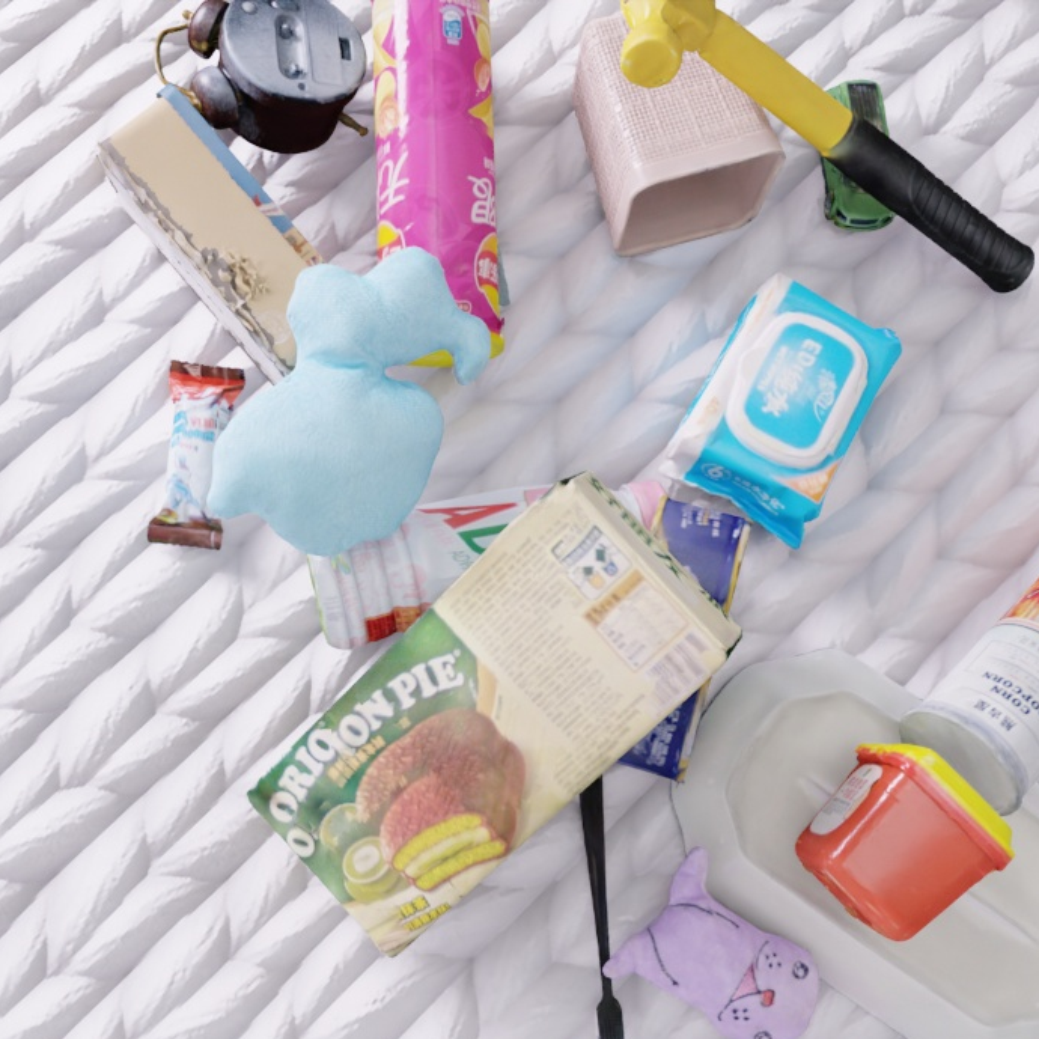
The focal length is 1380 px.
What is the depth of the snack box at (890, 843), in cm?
68.6
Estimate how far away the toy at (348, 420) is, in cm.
69.7
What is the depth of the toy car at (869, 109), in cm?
82.3
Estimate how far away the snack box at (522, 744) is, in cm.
68.0
